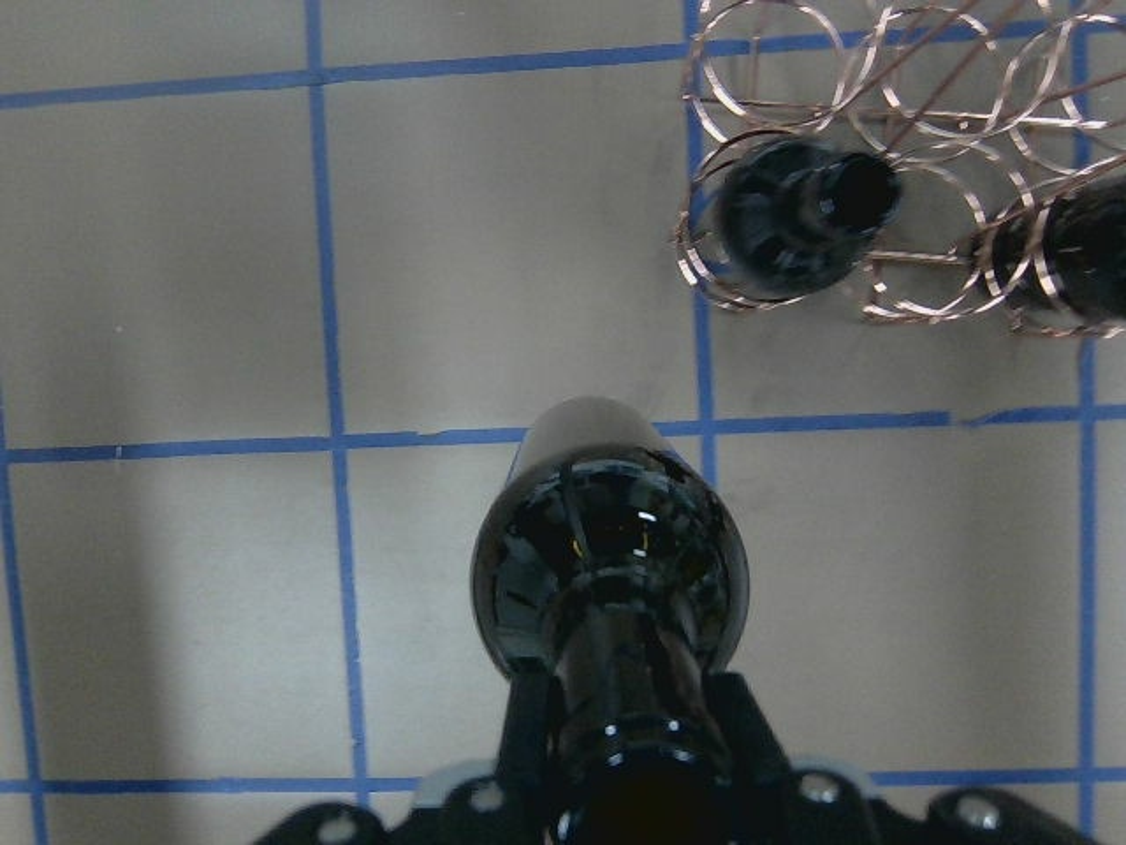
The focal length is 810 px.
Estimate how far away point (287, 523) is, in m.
0.545
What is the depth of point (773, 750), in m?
0.123
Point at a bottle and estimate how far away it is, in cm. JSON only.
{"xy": [803, 206], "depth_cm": 34.4}
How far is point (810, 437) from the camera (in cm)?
51.6
